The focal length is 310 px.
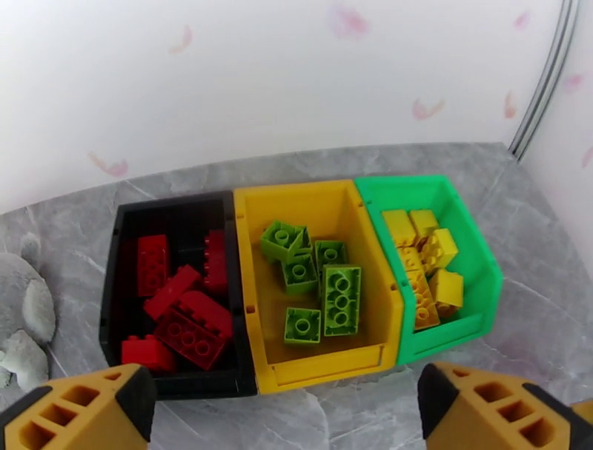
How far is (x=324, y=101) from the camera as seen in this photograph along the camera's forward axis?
39.3 centimetres

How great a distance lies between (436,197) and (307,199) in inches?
6.19

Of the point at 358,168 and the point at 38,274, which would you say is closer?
the point at 38,274

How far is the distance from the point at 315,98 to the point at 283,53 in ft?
0.268

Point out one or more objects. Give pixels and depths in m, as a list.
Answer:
- yellow bin (296,194): 0.301 m
- black bin (126,245): 0.270 m
- green bin (415,193): 0.330 m

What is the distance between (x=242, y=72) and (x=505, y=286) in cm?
43.0

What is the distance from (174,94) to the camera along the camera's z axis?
0.335 meters

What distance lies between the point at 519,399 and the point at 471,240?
26.4cm

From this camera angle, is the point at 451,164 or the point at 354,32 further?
the point at 451,164

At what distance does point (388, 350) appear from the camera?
237mm

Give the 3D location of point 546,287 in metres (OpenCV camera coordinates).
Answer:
(0.381, 0.082, 0.323)

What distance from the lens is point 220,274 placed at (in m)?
0.288

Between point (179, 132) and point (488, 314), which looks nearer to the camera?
point (488, 314)

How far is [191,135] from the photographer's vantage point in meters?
0.388

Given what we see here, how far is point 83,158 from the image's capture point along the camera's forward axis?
35.8 centimetres

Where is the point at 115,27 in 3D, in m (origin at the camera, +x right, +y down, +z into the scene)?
(-0.190, -0.226, 0.241)

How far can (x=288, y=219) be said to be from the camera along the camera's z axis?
0.327m

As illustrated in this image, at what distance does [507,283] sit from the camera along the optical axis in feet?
1.078
